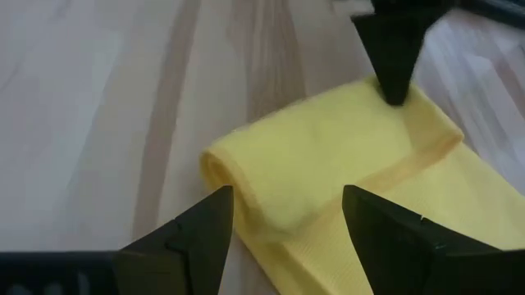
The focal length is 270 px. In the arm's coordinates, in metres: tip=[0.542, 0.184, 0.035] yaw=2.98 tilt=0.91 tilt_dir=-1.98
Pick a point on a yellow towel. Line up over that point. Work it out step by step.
Yellow towel: pixel (340, 140)
Where the gripper would land: (270, 208)
Gap right in the image: about 0.047 m
Gap up in the image: about 0.047 m
Image right, in the arm's axes = (cos(yaw), sin(yaw)) = (cos(2.98), sin(2.98)) = (-0.987, 0.161)
Image up, in the arm's axes = (-sin(yaw), cos(yaw)) = (-0.161, -0.987)
Move = gap right * image right + gap up * image up = 0.047 * (-0.987, 0.161) + 0.047 * (-0.161, -0.987) = (-0.054, -0.039) m
Target = tip + move = (0.542, 0.184) + (-0.054, -0.039) = (0.488, 0.145) m
Distance to move = sqrt((-0.054)^2 + (-0.039)^2) = 0.067 m
Already lined up (within 0.02 m)? 0.067 >= 0.02, so no
